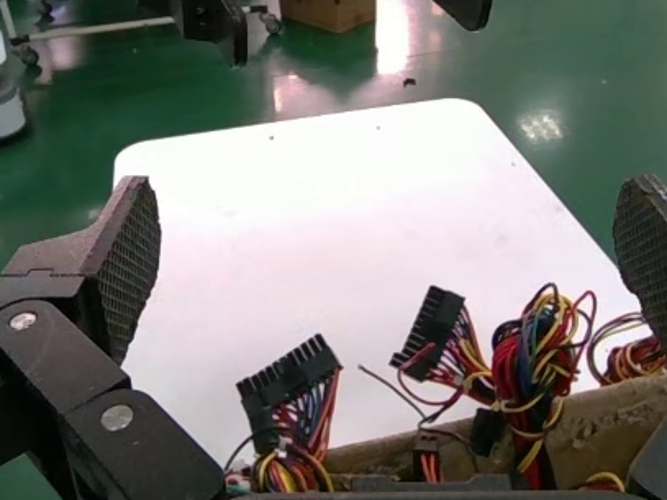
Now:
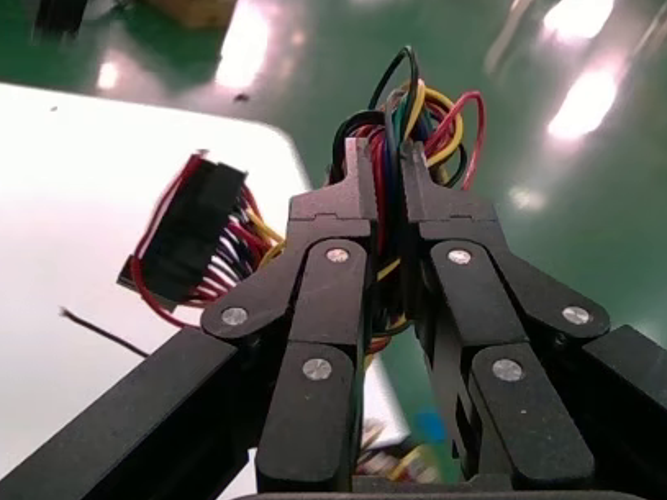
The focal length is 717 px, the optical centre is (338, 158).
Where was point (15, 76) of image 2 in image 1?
[209, 123]
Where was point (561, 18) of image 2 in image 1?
out of view
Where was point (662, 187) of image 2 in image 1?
out of view
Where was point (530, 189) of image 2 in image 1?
out of view
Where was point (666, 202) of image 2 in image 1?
out of view
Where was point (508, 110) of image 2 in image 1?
out of view
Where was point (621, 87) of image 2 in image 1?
out of view
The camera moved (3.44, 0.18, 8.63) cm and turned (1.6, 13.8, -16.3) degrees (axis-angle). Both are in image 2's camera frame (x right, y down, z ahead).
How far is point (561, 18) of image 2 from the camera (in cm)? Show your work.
Same point in image 1: out of view, so can't triangulate
Depth ≈ 539.4 cm
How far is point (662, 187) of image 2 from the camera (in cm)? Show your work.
Same point in image 1: out of view, so can't triangulate
Depth ≈ 339.4 cm
